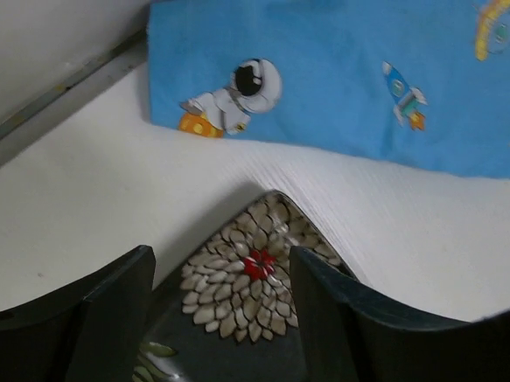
The straight-line distance between the gripper tips and the blue cloth near (394, 80) is 7.5 inches.
The distance from the camera to the plate near (221, 357) is 11.4 inches.
